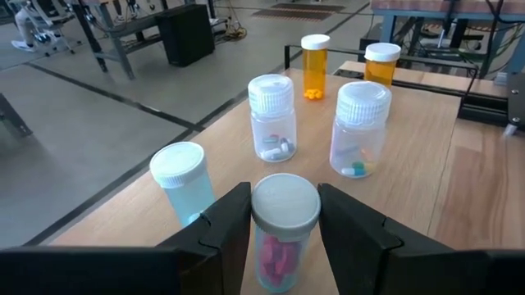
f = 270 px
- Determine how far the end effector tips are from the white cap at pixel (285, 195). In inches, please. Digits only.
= 0.3
